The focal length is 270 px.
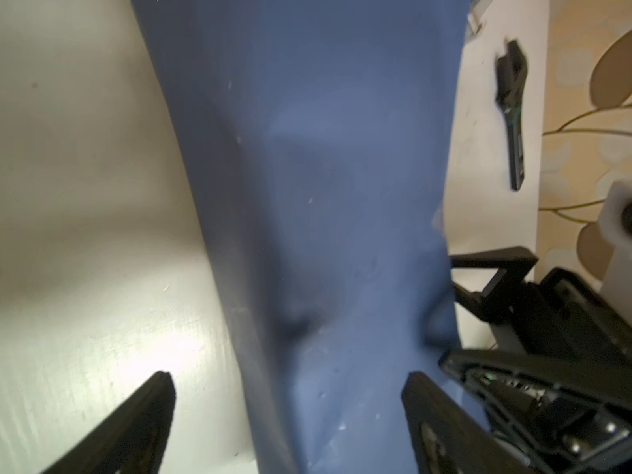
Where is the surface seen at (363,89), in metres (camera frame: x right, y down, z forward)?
(0.017, -0.051, 0.100)

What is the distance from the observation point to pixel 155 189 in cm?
14.0

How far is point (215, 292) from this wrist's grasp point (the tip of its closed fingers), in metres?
0.095

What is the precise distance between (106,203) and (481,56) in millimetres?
453

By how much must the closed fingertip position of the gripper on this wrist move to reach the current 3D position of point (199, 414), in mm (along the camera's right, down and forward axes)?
(-68, 59, 75)

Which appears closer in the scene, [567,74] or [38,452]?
[38,452]

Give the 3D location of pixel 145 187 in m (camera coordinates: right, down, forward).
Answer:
(-0.095, -0.026, 0.137)

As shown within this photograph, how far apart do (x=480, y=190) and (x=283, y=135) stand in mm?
397

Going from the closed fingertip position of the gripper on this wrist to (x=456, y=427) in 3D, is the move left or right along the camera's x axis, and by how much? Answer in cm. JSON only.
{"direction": "right", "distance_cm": 4.5}

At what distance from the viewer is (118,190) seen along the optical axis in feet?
0.425

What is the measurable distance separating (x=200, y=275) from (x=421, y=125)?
0.470ft

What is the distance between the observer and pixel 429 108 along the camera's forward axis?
121 mm

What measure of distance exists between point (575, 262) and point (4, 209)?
824mm

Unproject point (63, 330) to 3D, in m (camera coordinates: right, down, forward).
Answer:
(-0.127, 0.044, 0.120)

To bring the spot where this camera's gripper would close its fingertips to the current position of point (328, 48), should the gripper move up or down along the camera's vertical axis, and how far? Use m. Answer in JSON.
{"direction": "up", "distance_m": 0.111}

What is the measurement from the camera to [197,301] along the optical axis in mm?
160

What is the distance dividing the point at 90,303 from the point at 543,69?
71.7 cm

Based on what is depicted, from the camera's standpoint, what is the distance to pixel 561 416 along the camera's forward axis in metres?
0.164

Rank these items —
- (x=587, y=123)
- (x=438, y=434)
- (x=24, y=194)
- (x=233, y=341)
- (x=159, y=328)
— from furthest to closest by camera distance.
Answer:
(x=587, y=123) → (x=233, y=341) → (x=159, y=328) → (x=24, y=194) → (x=438, y=434)

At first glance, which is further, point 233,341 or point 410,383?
point 233,341

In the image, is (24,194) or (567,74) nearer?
(24,194)

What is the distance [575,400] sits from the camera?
15.7cm

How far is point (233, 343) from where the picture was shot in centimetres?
17.7

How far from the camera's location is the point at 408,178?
124 millimetres

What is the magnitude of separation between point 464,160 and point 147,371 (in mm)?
402

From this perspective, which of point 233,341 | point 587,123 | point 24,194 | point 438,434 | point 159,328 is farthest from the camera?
point 587,123

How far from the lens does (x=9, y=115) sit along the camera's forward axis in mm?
102
